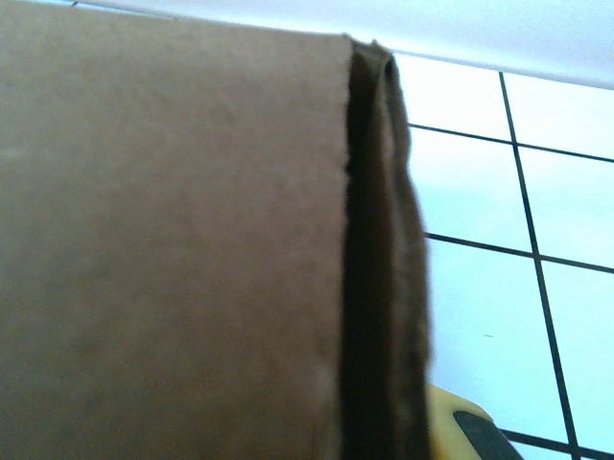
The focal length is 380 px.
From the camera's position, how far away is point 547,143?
0.28 metres

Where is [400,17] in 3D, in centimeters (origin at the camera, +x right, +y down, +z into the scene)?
(8.6, -19.8, 34.4)

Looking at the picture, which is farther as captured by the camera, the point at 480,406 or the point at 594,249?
the point at 594,249

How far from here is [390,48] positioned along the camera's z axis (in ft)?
1.15

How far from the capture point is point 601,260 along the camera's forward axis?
0.718ft

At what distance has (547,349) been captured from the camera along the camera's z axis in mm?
185

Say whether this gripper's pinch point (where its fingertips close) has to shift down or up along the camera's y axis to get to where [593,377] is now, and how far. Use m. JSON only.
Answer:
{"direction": "down", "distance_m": 0.034}

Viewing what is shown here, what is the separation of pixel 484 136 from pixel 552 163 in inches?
1.95

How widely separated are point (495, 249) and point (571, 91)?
7.90 inches

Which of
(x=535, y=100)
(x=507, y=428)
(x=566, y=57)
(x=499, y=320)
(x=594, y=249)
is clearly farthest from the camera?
(x=566, y=57)

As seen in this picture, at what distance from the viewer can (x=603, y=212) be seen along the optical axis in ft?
0.79

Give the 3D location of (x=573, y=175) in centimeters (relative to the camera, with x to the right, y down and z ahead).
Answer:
(18.4, -4.0, 26.0)

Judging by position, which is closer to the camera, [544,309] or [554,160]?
[544,309]

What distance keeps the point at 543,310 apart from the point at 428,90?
0.635 feet

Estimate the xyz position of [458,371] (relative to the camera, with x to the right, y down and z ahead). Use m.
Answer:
(0.071, 0.064, 0.177)

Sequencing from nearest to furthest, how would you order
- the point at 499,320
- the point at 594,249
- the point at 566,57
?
the point at 499,320, the point at 594,249, the point at 566,57

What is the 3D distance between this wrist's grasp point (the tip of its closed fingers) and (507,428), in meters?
0.12

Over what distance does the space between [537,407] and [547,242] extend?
9.9cm

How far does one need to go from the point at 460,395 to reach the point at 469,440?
13.1 centimetres

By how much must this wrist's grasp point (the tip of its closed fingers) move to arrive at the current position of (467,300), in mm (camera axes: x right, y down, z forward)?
(83, 1, 105)

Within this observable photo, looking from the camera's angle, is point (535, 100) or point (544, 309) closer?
point (544, 309)

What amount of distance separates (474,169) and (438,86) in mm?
95

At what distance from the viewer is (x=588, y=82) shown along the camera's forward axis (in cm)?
34.1

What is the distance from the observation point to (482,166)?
25.9 centimetres

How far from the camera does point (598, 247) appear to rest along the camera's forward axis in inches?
8.82

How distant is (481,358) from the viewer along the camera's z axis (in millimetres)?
181
